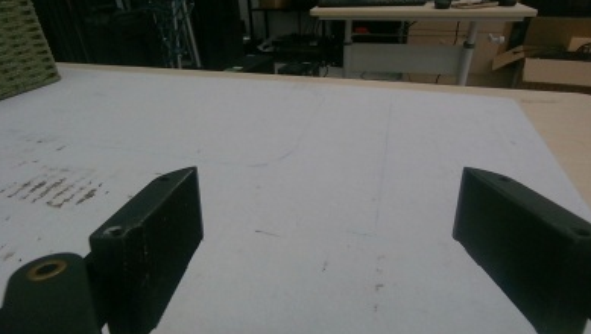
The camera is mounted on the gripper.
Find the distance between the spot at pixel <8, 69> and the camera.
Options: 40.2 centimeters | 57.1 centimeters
40.2 centimeters
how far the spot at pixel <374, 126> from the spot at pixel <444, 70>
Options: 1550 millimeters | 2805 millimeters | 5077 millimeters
1550 millimeters
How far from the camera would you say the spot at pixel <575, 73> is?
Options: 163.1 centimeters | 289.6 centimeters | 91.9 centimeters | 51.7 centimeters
163.1 centimeters
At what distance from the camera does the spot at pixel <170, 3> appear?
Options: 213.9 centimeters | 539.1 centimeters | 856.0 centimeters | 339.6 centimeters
213.9 centimeters
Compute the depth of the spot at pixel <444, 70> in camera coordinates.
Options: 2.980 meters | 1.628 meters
1.628 meters
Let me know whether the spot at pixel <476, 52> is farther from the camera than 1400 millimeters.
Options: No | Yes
Yes
